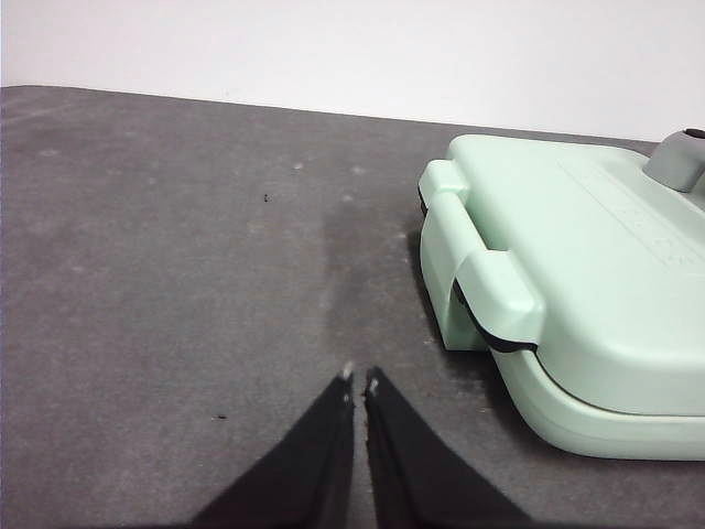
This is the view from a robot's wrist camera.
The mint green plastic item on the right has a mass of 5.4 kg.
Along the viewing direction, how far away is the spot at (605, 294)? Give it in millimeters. Close to 224 mm.
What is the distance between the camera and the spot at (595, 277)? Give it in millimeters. Looks like 235 mm.
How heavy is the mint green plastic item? 5.4 kg
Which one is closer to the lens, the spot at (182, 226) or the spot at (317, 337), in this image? It's the spot at (317, 337).
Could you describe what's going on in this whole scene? A rounded plastic item sits at the right of a dark, slightly speckled surface, with a plain pale wall behind. Two dark gripper fingers reach in from the bottom of the view, and most of the surface is empty apart from a few tiny specks.
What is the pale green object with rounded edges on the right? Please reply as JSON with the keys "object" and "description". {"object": "plastic case or container", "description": "pale mint green, with a rounded top, chunky clasp-like pieces on its side and a grey knob-like part on top"}
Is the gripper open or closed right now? The gripper looks nearly closed, with just a narrow gap between its dark fingertips.
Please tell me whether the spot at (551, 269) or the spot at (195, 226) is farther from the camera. The spot at (195, 226) is further away.
